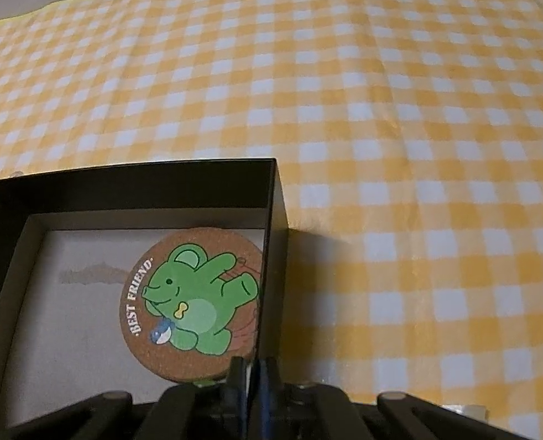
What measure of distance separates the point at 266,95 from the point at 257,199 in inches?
5.32

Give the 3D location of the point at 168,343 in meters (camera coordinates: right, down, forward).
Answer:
(-0.060, 0.071, 0.228)

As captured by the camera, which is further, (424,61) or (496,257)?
(424,61)

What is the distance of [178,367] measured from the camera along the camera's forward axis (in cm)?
21.9

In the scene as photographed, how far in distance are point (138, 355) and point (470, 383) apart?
194 mm

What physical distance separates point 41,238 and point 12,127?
191 mm

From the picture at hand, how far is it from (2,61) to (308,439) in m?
0.635

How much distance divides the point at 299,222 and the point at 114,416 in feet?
0.687

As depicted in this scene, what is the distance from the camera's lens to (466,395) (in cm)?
20.0

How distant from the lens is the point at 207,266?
0.251 m

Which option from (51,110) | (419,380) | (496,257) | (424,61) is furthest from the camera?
(51,110)

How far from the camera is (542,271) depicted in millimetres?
224

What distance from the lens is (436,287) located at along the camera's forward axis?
23.5cm

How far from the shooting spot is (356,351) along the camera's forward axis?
22.5 cm

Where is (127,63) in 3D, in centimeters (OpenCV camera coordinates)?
(-15.3, -17.4, 40.9)

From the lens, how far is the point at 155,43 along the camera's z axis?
420 millimetres

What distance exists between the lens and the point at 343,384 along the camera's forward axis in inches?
8.51

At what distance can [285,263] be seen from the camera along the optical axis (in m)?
0.256

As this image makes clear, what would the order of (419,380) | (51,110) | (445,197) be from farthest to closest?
(51,110), (445,197), (419,380)

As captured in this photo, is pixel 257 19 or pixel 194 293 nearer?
pixel 194 293

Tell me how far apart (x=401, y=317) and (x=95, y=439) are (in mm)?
200

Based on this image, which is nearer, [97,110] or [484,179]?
[484,179]

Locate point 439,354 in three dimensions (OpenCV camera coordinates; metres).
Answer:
(0.097, 0.075, 0.215)
